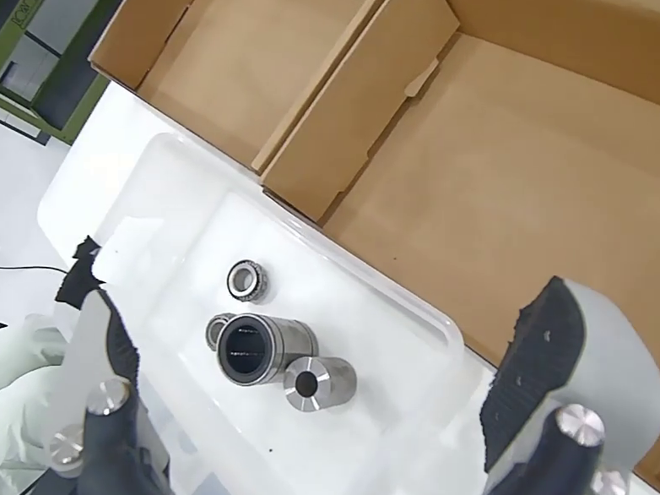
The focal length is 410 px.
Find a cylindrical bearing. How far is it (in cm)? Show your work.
Location: (256, 349)
Opposite edges: (217, 350), (317, 350)
Apparent size = 317 - 217 = 100 px
True size ≈ 7.8 cm
Distance from the camera = focal length × true size / apparent size = 410 × 7.8 / 100 = 32.0 cm
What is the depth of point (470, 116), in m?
0.310
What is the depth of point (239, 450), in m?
0.351
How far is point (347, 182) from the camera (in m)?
0.337
